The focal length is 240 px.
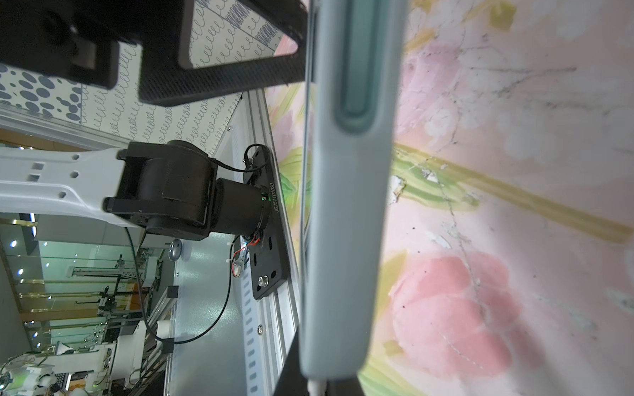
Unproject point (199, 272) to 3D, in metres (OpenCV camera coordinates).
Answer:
(-0.253, 0.150, 0.512)

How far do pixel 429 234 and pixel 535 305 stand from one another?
0.05 meters

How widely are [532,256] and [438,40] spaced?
0.460ft

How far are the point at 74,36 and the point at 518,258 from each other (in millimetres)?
197

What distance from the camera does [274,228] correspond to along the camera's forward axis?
28.4 cm

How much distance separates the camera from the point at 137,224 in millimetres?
236

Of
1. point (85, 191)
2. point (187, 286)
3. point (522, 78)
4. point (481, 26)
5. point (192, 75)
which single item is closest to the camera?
point (192, 75)

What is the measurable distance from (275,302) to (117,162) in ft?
0.67

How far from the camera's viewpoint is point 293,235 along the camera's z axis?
0.866 feet

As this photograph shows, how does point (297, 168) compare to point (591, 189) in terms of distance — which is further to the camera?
point (297, 168)

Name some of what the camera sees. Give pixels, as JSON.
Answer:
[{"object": "charging cable", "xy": [314, 394]}]

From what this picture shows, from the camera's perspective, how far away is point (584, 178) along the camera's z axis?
10.1 centimetres

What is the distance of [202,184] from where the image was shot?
250 mm

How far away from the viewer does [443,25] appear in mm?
166

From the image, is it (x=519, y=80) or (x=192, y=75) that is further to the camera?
(x=519, y=80)

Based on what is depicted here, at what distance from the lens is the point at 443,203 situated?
0.14 meters

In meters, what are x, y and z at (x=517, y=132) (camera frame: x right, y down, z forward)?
(0.102, -0.031, 0.122)

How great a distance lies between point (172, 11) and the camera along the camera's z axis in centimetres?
9.1
